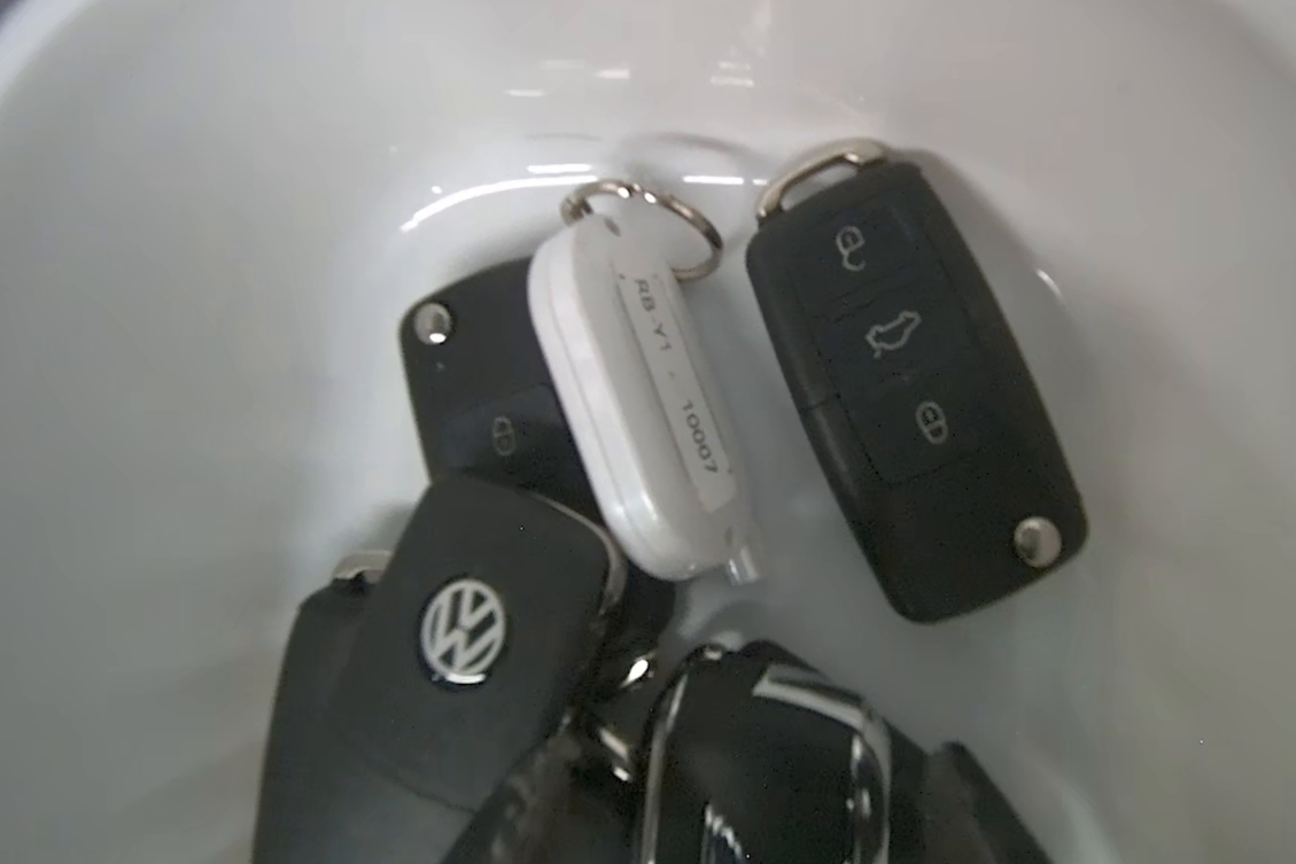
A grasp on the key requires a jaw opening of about 3.4 cm.
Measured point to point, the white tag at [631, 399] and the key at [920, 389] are 4.2 cm apart.
